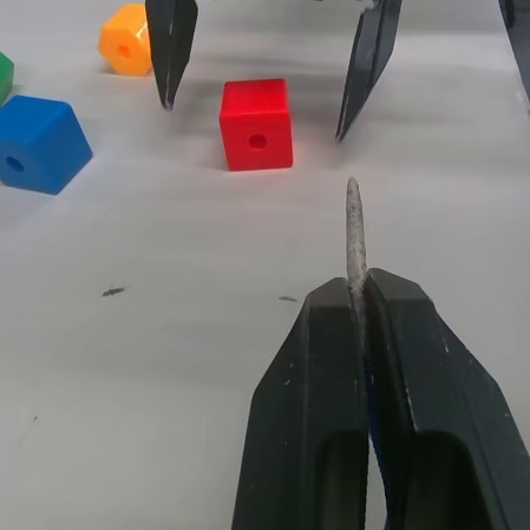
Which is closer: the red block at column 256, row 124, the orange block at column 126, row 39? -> The red block
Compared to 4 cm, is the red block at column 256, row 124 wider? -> No
